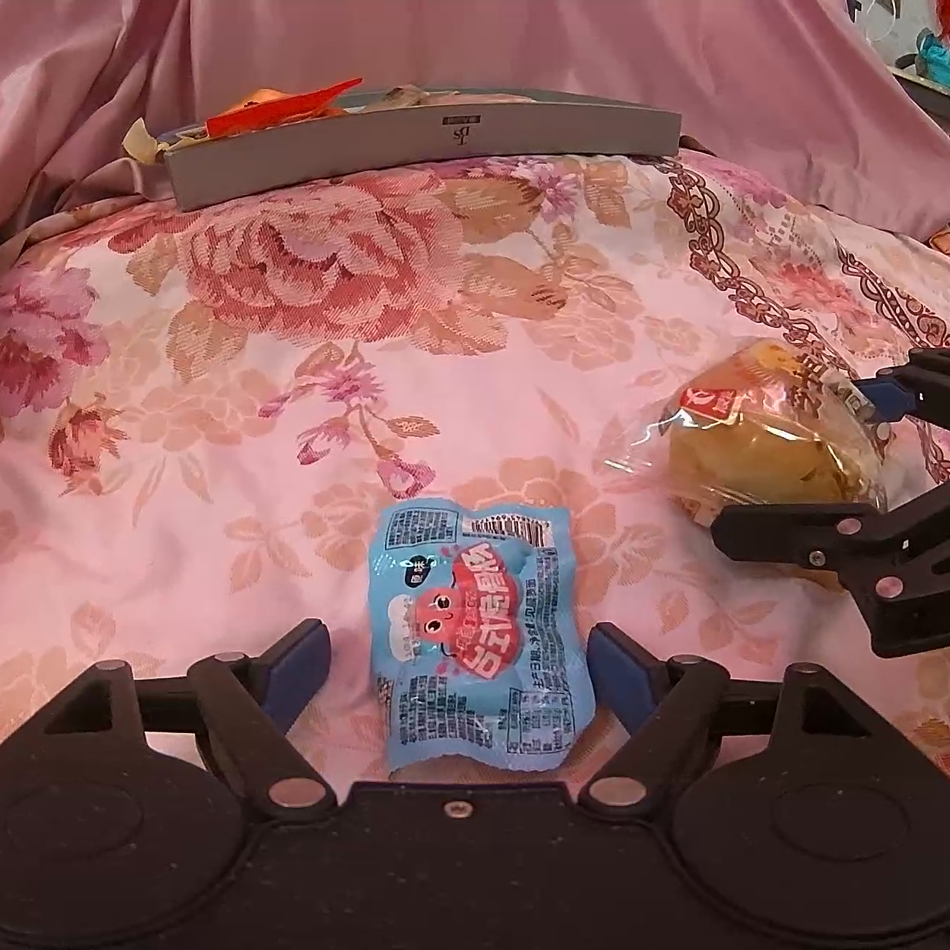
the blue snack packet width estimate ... 5.7 centimetres.
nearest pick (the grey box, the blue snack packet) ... The blue snack packet.
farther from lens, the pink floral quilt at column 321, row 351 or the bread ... The pink floral quilt.
